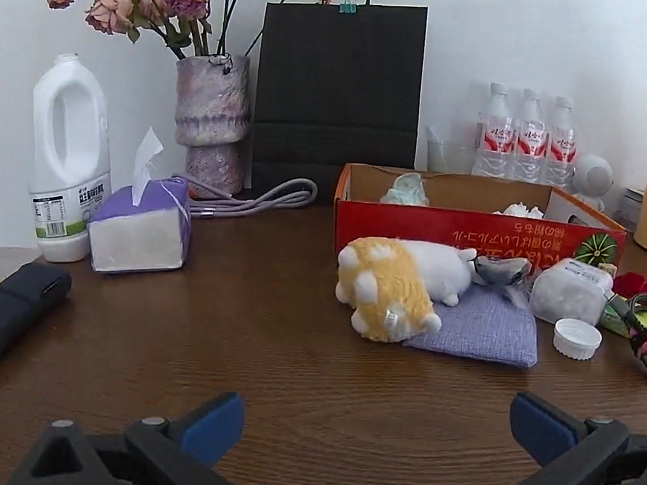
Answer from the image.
the yellow-and-white plush toy - width:
10.5cm
deeper object, the tissue pack @ <147, 236> vs the purple cloth @ <483, 327>:
the tissue pack
